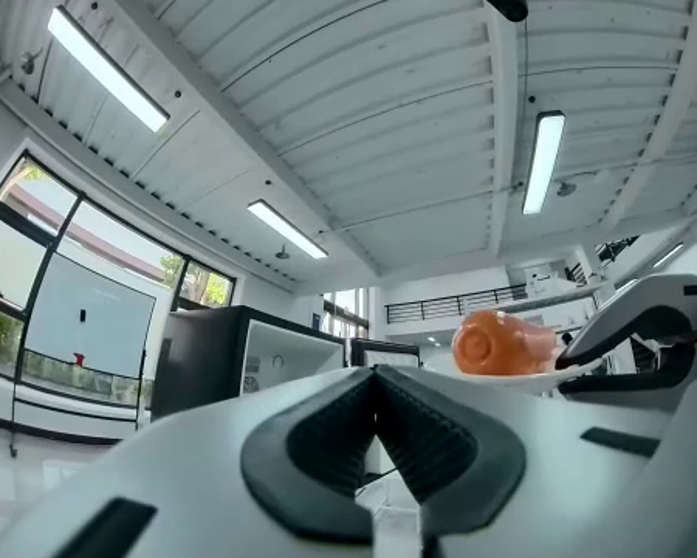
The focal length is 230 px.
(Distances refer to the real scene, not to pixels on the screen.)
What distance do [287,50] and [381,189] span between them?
153.9cm

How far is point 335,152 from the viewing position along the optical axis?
1.897 m

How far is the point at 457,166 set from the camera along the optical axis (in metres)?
1.922

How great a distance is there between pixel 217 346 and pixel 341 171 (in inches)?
80.54

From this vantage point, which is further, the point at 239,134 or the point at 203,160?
the point at 203,160

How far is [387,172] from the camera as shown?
2.083 metres

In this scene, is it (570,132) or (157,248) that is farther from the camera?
(157,248)

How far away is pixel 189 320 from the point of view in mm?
510

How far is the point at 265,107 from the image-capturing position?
1492 millimetres

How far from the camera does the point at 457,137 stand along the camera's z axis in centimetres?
162.8

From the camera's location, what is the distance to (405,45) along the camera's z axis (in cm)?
102.3

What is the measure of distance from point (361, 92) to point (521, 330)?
6.069ft

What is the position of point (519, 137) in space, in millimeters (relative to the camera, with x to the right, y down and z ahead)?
(1484, -1223, 1505)

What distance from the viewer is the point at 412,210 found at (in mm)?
2583

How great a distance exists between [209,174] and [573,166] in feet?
12.702

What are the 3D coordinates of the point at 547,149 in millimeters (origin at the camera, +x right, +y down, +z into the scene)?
(1449, -927, 1202)

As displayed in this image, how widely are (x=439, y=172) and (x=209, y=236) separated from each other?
3.237 m

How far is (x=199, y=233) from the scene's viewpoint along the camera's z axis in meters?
3.088

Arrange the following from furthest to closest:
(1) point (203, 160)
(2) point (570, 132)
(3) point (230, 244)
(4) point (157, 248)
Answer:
(3) point (230, 244) → (4) point (157, 248) → (1) point (203, 160) → (2) point (570, 132)

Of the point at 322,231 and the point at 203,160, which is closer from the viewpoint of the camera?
the point at 203,160

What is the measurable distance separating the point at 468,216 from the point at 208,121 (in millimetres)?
2947

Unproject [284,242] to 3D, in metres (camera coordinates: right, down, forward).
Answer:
(-0.963, -0.533, 3.419)

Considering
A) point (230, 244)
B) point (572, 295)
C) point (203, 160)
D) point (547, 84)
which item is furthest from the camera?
point (230, 244)
